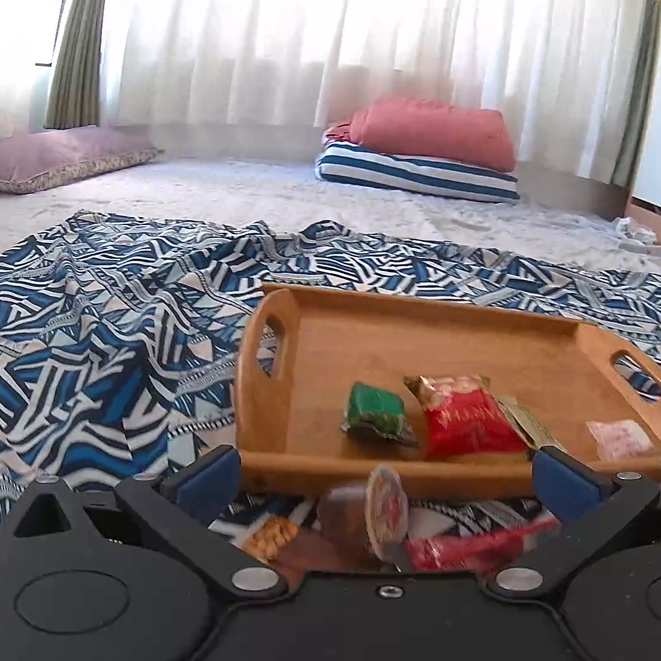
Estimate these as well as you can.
**What's nearer the camera in this picture, the wooden tray or the pale pink packet located at column 619, row 439?**
pale pink packet

**Tell which is farther away: the small jelly cup or the patterned cloth.**
patterned cloth

**how wide the green packet located at column 376, row 409 is? Give it in cm. Roughly is fine. Number only.**
4

**How distant is the red pillow located at column 429, row 131 from the red packet located at column 464, row 417? Give it in cm. Roughly is fine. Number only.**
128

**Tell me: the red pillow located at column 429, row 131 or the mauve pillow located at column 53, row 158, which is nearer the camera?**
mauve pillow

